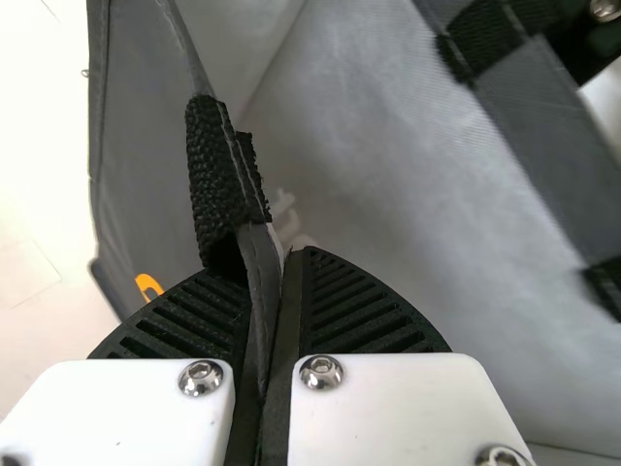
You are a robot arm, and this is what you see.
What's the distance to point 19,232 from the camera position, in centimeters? 42.6 cm.
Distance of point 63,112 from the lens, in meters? 0.504 m.
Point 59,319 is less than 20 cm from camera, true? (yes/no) No.
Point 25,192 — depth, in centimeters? 44.5 cm.
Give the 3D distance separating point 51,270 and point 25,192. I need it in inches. 4.1 in.
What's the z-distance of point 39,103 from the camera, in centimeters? 49.7 cm.
